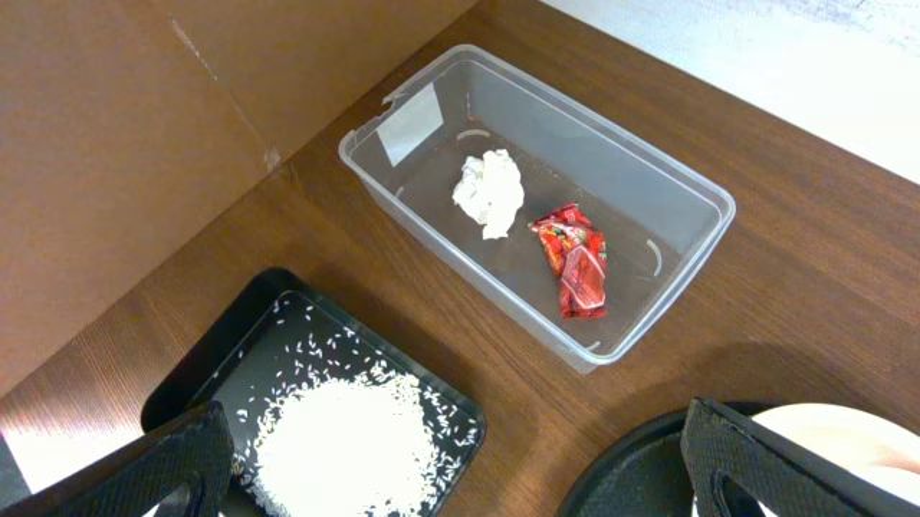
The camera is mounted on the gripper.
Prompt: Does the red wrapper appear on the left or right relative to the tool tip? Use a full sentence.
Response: Compared with the jaws, the red wrapper is off to the right.

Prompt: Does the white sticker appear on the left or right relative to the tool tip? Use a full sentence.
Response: Compared with the jaws, the white sticker is off to the left.

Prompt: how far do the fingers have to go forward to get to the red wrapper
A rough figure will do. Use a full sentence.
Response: In the pointing direction, the distance still to close between the jaws and the red wrapper is 34 cm.

